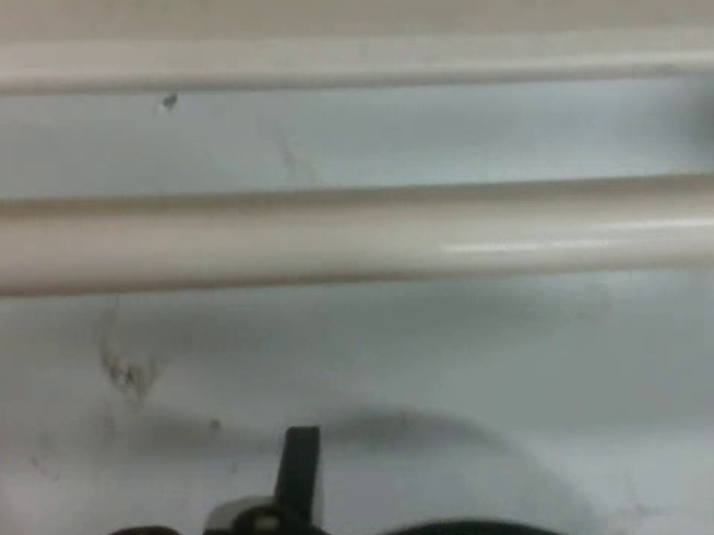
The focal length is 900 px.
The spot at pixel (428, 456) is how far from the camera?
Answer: Close to 0.31 meters.
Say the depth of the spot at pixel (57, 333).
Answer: That's 0.31 meters.
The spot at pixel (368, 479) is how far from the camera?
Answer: Maybe 0.31 meters.
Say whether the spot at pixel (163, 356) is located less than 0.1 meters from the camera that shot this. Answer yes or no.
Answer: No
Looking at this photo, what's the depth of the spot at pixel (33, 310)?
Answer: It's 0.31 meters away.
